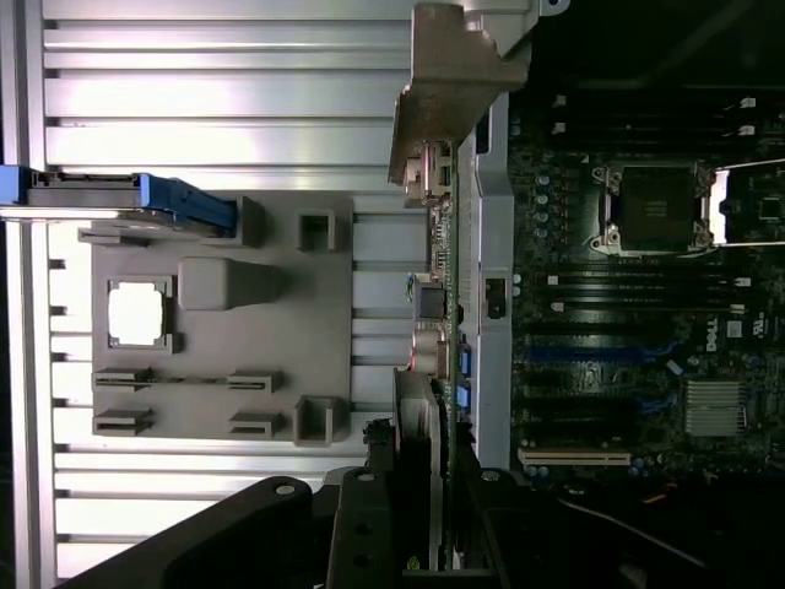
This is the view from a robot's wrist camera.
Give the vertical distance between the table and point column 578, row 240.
Relative to the table, the height of point column 578, row 240 is 1.6 centimeters.
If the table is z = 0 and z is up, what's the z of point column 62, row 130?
Relative to the table, the height of point column 62, row 130 is 0.0 centimeters.
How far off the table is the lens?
The camera is 40.3 centimeters above the table.
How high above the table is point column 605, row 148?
Measured up from the table, point column 605, row 148 is at 1.6 centimeters.
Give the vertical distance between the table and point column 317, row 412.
Relative to the table, the height of point column 317, row 412 is 1.6 centimeters.
